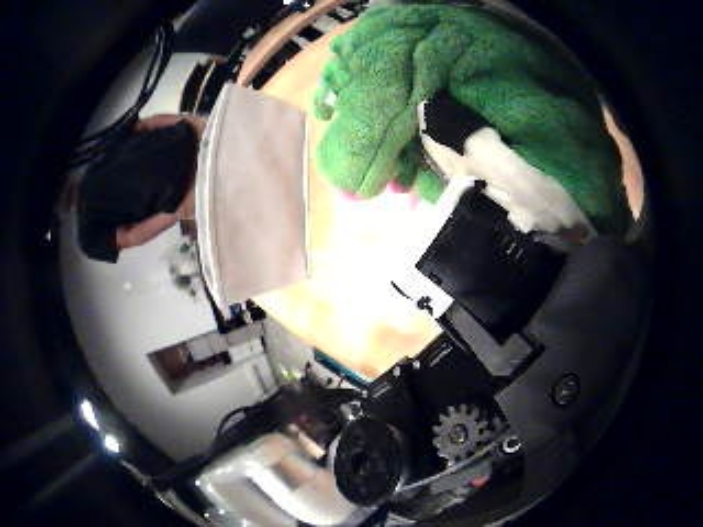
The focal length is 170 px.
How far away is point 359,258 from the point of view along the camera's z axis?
23.3 cm

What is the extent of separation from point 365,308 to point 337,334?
9.8cm

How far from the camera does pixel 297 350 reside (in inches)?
84.34

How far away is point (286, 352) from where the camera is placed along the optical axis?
242.9cm

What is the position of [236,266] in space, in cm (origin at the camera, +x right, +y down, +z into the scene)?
(-15.0, 1.0, 19.7)

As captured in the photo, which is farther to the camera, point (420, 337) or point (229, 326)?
point (229, 326)

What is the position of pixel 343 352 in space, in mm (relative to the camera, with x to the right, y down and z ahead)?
(-8, 180, 295)

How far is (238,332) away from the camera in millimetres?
2426

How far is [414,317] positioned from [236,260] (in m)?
0.243

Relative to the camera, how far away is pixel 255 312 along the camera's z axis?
2570 millimetres

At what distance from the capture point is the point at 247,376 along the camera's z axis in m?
2.714

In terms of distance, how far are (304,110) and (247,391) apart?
455.9 cm

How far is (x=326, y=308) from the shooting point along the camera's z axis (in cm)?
30.1

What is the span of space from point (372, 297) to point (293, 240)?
156mm

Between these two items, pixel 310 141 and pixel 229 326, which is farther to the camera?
pixel 229 326

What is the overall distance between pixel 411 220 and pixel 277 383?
4.697 m

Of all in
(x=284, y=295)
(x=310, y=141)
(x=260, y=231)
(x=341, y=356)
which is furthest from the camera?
(x=284, y=295)

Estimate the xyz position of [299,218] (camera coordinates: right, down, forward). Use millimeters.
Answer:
(-81, -69, 271)

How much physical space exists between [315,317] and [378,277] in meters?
0.181

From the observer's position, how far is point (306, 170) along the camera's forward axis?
0.865 feet

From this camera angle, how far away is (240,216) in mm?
192

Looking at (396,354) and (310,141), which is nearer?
(396,354)

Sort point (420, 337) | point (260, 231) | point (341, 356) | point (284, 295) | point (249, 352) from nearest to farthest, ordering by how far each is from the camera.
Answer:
point (420, 337), point (260, 231), point (341, 356), point (284, 295), point (249, 352)
